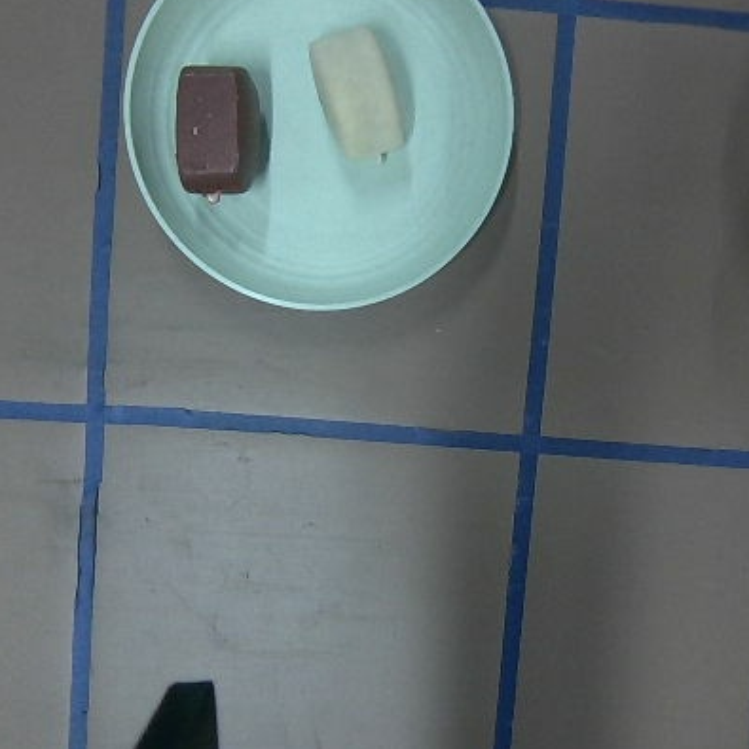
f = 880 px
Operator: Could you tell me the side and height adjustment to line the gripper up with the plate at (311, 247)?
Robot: Left 6.6 centimetres, up 9.8 centimetres.
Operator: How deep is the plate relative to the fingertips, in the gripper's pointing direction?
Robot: 32.7 centimetres.
